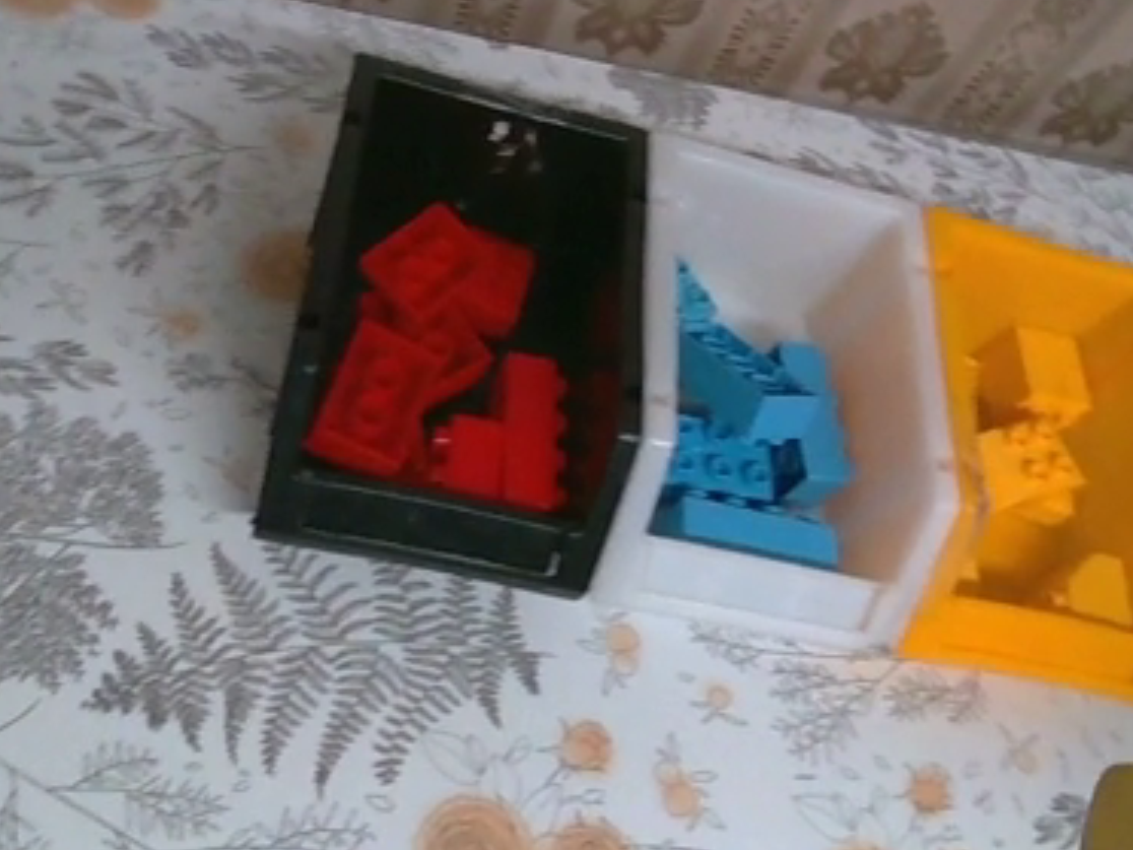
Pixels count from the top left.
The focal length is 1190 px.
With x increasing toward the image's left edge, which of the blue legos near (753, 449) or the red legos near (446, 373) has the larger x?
The red legos
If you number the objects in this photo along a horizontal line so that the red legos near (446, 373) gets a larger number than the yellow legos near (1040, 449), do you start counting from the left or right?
Right
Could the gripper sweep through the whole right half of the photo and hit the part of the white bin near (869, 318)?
Yes
